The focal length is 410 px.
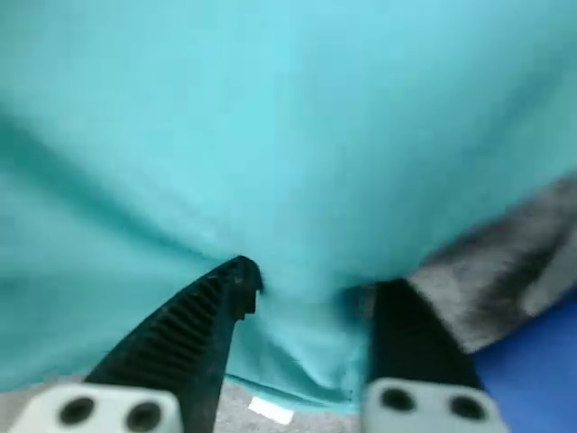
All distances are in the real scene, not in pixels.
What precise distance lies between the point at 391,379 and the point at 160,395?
45 mm

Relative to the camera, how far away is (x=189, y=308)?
10.5 cm

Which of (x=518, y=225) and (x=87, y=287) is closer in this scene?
(x=518, y=225)

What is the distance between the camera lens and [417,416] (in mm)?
73

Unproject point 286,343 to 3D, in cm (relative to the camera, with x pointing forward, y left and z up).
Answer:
(14.0, -0.1, -4.5)

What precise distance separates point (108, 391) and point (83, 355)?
3.90 inches

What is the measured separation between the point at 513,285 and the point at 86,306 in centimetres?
14.6

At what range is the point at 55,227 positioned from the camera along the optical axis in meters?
0.15

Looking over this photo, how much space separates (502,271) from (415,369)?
0.152 ft

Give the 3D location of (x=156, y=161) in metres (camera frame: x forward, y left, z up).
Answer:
(0.131, 0.041, 0.016)

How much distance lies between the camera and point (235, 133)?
122 mm

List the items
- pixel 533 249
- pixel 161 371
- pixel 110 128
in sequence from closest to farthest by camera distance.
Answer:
pixel 161 371
pixel 533 249
pixel 110 128

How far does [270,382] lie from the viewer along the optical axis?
14.7 cm

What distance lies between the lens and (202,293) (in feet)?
0.36

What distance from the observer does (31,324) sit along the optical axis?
0.16m

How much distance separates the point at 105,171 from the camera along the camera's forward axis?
135 millimetres

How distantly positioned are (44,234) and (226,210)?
0.07m

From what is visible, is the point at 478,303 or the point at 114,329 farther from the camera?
the point at 114,329

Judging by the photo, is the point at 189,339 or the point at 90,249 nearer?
the point at 189,339

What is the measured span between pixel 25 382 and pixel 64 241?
64 millimetres

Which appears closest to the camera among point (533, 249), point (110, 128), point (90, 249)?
point (533, 249)

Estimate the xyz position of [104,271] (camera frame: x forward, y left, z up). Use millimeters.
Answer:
(151, 66, -22)

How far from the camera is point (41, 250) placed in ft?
0.49
